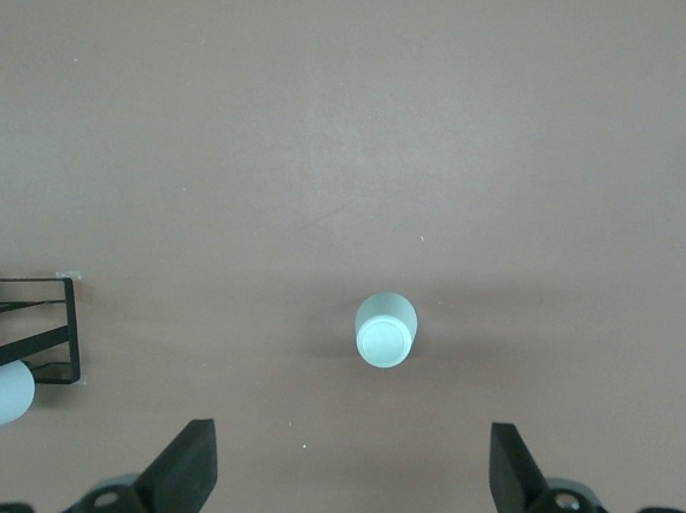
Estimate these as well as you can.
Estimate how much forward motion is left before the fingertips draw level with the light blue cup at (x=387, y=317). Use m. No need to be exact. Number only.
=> 0.31
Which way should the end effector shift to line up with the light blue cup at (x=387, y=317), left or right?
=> right
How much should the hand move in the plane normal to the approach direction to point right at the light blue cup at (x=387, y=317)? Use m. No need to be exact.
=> right by 0.01 and down by 0.03
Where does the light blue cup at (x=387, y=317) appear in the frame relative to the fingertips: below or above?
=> above
